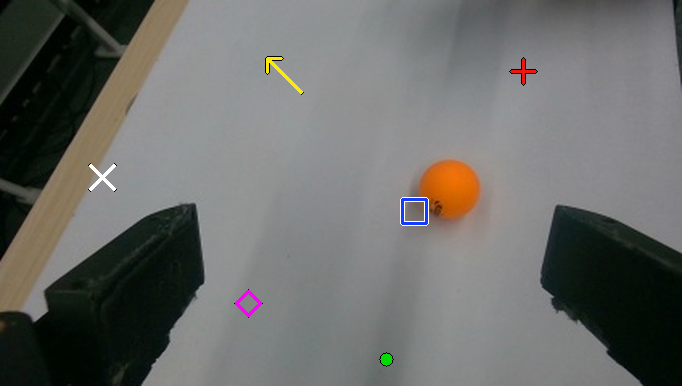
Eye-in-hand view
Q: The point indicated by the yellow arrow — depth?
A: Around 37.0 cm.
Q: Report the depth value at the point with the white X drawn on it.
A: Around 36.1 cm.
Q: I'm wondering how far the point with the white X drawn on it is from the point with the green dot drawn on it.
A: Around 33.4 cm.
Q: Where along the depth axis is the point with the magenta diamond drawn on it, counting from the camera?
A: Around 26.7 cm.
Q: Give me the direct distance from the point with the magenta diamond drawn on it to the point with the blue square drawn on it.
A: Around 14.4 cm.
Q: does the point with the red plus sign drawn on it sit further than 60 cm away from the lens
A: No.
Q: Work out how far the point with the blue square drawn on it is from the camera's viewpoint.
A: Around 26.3 cm.
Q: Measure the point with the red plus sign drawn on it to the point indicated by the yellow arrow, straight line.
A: Around 24.7 cm.
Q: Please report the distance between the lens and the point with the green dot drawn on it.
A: Around 22.7 cm.
